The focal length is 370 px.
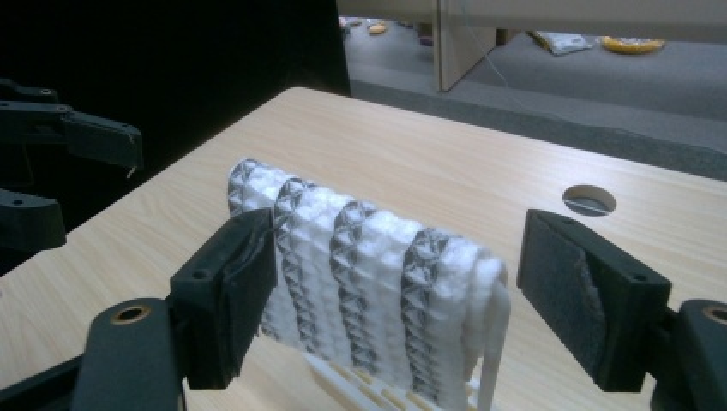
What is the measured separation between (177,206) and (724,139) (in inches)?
65.87

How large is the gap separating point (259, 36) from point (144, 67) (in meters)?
0.447

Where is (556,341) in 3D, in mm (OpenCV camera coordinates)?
(153, 108, 293)

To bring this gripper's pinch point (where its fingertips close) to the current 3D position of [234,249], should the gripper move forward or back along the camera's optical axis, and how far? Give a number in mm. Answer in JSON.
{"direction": "back", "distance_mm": 36}

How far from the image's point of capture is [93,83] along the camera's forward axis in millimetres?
948

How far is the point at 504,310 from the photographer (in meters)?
0.135

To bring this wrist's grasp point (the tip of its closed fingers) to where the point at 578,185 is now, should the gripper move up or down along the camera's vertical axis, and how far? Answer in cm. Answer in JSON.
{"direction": "up", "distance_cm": 2.8}

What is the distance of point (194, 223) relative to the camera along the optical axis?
46.9 cm

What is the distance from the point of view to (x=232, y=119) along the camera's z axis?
4.441 ft

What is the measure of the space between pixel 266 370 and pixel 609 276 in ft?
1.001

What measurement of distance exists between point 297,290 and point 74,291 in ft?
1.226

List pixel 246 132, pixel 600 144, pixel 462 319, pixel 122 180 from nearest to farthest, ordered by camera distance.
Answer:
pixel 462 319 < pixel 246 132 < pixel 122 180 < pixel 600 144

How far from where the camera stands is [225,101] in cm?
130.7

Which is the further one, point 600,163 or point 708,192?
point 600,163

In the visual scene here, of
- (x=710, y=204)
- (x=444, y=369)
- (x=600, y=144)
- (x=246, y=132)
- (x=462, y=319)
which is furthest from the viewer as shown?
(x=600, y=144)

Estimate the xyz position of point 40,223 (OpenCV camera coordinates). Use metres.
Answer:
(-0.128, 0.007, 0.147)

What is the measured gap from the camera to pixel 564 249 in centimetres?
8.3

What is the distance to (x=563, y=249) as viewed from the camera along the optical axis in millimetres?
84

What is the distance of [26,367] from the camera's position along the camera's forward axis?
35.9 cm

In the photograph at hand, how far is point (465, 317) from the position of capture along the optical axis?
134 millimetres

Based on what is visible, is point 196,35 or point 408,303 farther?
point 196,35

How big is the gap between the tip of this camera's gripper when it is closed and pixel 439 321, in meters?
0.047

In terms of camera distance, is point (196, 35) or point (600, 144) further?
point (600, 144)

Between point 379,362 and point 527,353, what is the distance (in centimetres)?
15.9

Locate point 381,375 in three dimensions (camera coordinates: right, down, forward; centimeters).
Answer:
(1.0, 9.2, 19.9)

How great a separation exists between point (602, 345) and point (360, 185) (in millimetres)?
402

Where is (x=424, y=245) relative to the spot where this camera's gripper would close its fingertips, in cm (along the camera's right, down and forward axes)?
(1.3, 0.8, 2.3)
